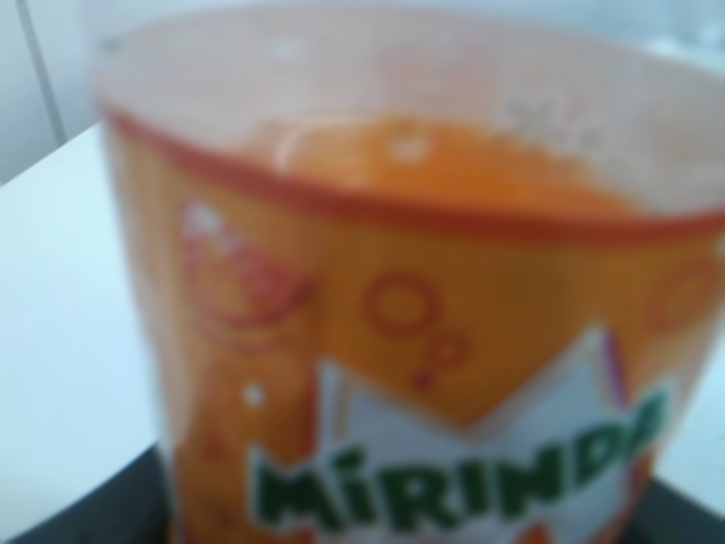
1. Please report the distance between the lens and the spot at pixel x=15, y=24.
about 347 millimetres
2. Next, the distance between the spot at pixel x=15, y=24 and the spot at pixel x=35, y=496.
about 297 millimetres
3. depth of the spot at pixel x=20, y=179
about 319 millimetres
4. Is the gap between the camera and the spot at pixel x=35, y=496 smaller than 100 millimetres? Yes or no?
no
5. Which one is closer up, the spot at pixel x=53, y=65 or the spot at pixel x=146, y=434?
the spot at pixel x=146, y=434
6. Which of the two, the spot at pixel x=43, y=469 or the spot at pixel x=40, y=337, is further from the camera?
the spot at pixel x=40, y=337
